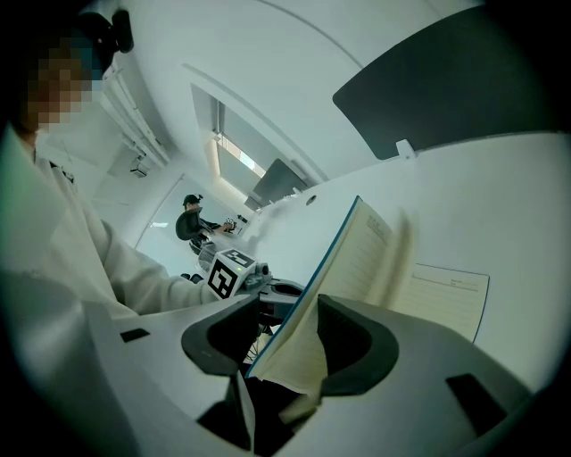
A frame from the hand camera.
(1) How far is the surface at (200, 186) from me, looking through this camera?
Solution: 222.0 centimeters
(2) Estimate the depth separation of the surface at (286, 186) relative to the surface at (411, 199).
Solution: 65.3 centimeters
(3) Would the surface at (242, 141) be more than 200 centimeters from the camera in this shot?
Solution: no
(4) How far away does the surface at (229, 194) sit from the point where this was shot?
Solution: 241.1 centimeters
(5) The surface at (212, 161) or the surface at (301, 245), farther from camera?
Solution: the surface at (212, 161)
